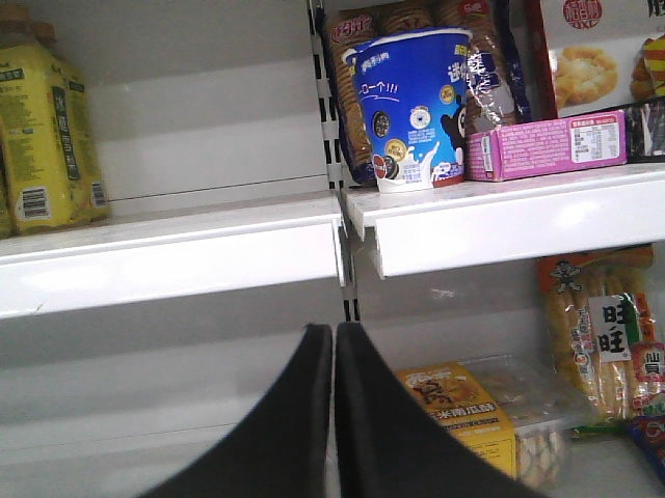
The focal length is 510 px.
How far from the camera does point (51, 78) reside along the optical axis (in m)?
0.503

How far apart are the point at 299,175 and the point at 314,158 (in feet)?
0.090

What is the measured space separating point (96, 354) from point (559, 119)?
1.924ft

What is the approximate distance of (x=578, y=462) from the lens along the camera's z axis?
20.46 inches

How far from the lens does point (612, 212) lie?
244 millimetres

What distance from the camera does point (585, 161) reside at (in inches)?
13.22

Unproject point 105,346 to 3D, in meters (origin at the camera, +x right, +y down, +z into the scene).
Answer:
(-0.292, 0.141, 0.641)

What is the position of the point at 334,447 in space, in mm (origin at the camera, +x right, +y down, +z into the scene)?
(-1, 44, 105)

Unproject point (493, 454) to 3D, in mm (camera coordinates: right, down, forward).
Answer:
(128, 186, 433)

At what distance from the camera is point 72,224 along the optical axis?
50.5 cm

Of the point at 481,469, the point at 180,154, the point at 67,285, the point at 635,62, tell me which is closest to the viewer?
the point at 481,469

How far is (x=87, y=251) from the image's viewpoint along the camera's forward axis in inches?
10.75

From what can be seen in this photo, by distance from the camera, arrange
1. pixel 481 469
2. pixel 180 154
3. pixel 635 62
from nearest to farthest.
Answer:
1. pixel 481 469
2. pixel 635 62
3. pixel 180 154

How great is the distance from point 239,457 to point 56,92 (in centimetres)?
54.3

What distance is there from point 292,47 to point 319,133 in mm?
102

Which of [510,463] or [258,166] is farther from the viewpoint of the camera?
[258,166]

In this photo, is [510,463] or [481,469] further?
[510,463]

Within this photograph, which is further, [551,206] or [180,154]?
[180,154]

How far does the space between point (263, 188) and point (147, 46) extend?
209 millimetres

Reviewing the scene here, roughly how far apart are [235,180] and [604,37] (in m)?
0.427

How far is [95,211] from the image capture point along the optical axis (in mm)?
555

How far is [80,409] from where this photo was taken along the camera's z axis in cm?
65.2

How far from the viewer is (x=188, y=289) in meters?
0.267
